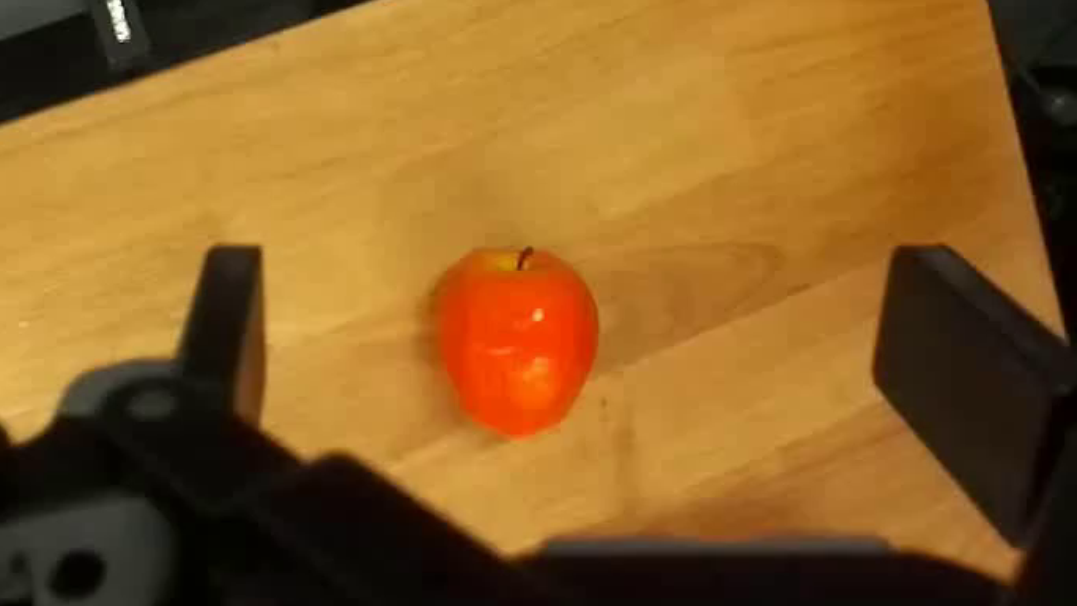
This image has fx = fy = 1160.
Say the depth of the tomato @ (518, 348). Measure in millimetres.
Somewhere near 511 millimeters.
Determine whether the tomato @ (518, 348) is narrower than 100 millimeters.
Yep.
